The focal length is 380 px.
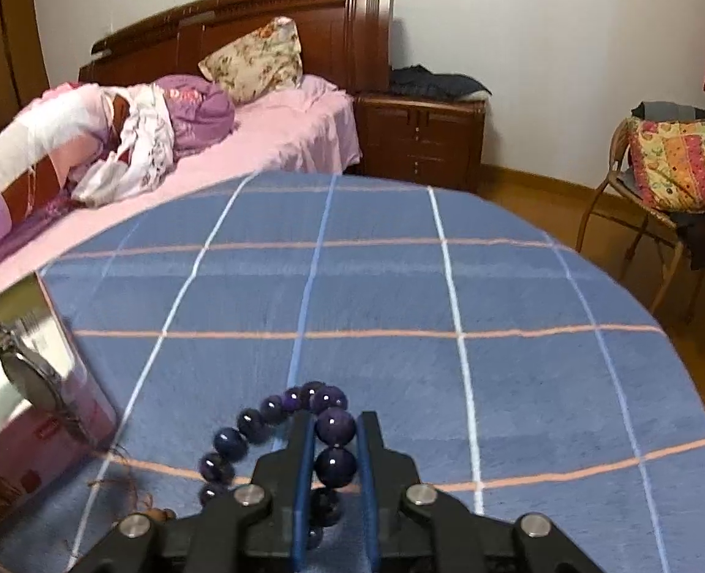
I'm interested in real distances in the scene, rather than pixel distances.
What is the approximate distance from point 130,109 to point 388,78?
3.429ft

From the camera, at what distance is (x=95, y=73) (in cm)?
171.7

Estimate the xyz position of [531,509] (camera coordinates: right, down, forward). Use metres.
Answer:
(0.080, 0.093, 0.128)

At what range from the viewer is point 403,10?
4.677 feet

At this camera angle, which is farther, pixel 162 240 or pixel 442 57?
pixel 442 57

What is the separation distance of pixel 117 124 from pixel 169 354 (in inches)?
38.28

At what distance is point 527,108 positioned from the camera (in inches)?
61.43

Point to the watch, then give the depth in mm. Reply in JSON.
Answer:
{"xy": [26, 374], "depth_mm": 106}

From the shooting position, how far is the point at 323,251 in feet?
0.901

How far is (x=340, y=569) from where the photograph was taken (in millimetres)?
116

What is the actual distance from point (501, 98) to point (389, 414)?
1.860 metres

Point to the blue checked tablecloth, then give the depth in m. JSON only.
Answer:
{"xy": [403, 302], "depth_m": 0.232}

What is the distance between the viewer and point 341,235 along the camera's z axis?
0.290m

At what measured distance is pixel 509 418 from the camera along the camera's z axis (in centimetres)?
16.6

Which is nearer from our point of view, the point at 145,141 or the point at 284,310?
the point at 284,310

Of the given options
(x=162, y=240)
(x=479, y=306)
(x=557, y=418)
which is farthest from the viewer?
(x=162, y=240)

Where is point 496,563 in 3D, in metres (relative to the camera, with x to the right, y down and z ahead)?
(0.032, 0.056, 0.059)

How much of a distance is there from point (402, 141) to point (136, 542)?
1.587 metres

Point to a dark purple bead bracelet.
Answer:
[337,431]

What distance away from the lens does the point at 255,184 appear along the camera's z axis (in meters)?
0.364
